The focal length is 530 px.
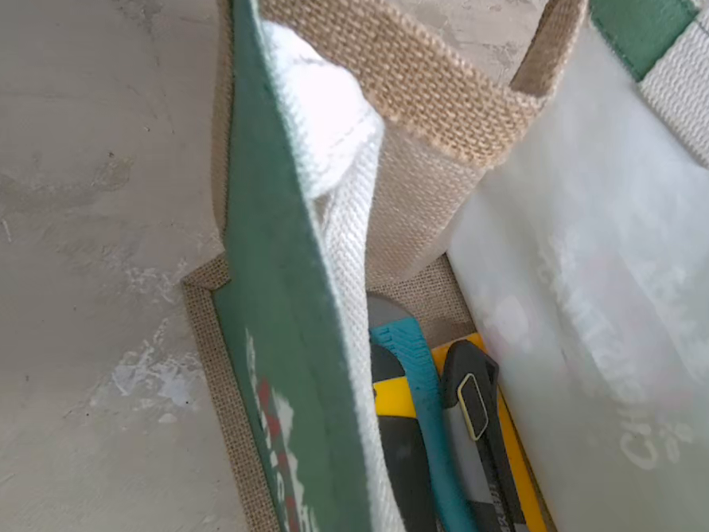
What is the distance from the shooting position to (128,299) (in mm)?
322

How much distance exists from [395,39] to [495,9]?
0.412m

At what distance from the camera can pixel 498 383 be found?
0.329 meters

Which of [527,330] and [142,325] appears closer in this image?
[527,330]

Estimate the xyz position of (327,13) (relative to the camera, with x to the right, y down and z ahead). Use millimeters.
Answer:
(-4, -53, 128)

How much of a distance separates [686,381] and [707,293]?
3.8 centimetres

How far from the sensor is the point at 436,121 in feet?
0.450

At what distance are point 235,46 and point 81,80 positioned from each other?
0.905 feet

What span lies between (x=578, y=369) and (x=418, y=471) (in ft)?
0.353

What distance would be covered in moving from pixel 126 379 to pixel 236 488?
0.077m

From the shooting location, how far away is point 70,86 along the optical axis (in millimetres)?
363

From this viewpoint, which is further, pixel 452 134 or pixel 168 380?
pixel 168 380

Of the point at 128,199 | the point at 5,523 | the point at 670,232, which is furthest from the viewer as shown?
the point at 128,199

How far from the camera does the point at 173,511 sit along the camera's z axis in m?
0.286

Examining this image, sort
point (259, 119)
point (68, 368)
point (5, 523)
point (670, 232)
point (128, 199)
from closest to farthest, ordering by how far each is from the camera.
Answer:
1. point (259, 119)
2. point (670, 232)
3. point (5, 523)
4. point (68, 368)
5. point (128, 199)

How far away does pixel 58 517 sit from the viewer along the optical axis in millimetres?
279

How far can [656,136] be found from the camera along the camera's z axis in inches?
7.13

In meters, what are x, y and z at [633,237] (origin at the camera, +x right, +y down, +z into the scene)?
(0.116, -0.012, 0.205)

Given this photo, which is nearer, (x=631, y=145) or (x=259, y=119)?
(x=259, y=119)

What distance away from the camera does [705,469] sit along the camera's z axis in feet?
0.608

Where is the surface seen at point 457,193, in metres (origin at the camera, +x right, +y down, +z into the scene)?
(0.033, -0.021, 0.169)

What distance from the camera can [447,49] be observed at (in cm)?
12.3

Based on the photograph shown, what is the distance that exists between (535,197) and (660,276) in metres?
0.074
